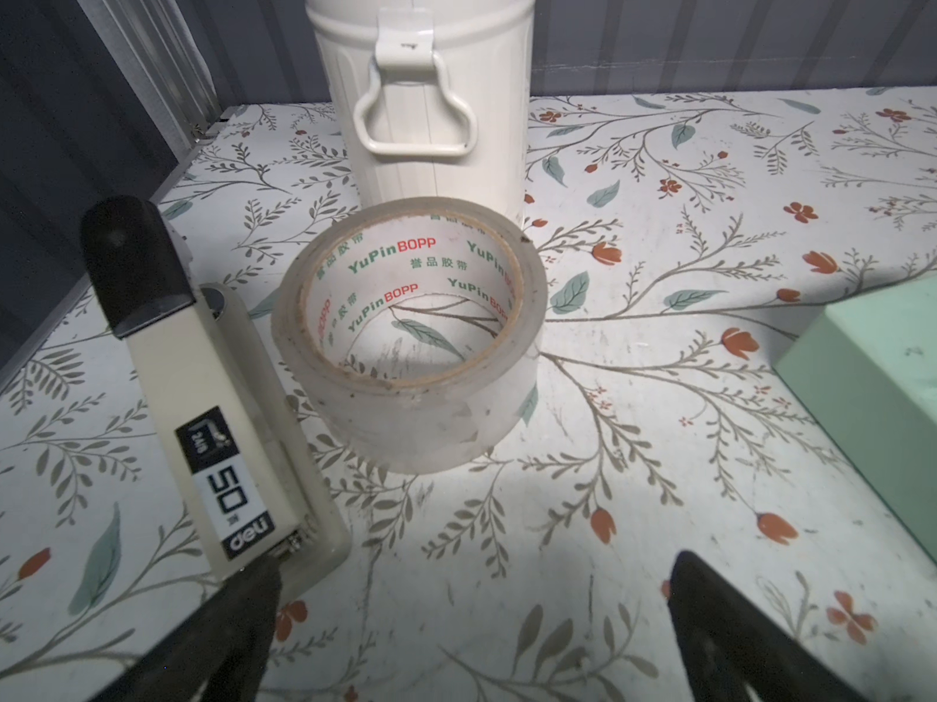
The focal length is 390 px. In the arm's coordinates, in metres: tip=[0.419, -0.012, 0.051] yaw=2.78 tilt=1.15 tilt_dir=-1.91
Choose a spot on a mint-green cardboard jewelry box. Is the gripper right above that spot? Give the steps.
Mint-green cardboard jewelry box: pixel (907, 369)
Spot straight below the gripper: (477, 602)
Error right in the image ≈ 0.139 m
Error up in the image ≈ 0.054 m
Image right, in the arm's axes = (cos(yaw), sin(yaw)) = (cos(2.78), sin(2.78)) = (-0.935, 0.354)
Image up, in the arm's axes = (-sin(yaw), cos(yaw)) = (-0.354, -0.935)
Move = error right × image right + error up × image up = 0.139 × (-0.935, 0.354) + 0.054 × (-0.354, -0.935) = (-0.149, -0.001) m
New position = tip + move = (0.419, -0.012) + (-0.149, -0.001) = (0.270, -0.013) m
Distance to move = √((-0.149)² + (-0.001)²) = 0.149 m
Lined up (within 0.02 m)? 0.149 ≥ 0.02, so no
